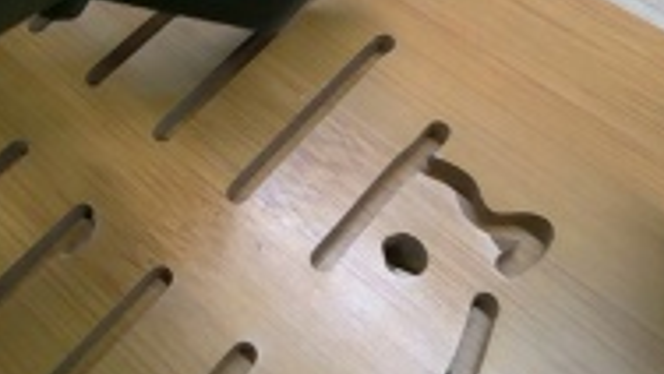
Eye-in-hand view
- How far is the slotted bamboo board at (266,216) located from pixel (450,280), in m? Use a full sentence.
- The real-world distance between the slotted bamboo board at (266,216) and pixel (450,280) is approximately 0.026 m.
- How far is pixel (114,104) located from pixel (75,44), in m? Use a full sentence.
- The real-world distance between pixel (114,104) and pixel (75,44) is approximately 0.013 m.
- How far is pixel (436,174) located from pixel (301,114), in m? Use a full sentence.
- The real-world distance between pixel (436,174) and pixel (301,114) is approximately 0.021 m.
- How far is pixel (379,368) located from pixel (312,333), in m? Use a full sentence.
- The real-world distance between pixel (379,368) and pixel (312,333) is approximately 0.009 m.
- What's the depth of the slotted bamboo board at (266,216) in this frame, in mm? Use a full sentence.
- The slotted bamboo board at (266,216) sits 107 mm from the camera.
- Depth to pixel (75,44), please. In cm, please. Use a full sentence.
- In camera coordinates, pixel (75,44) has a depth of 11.7 cm.
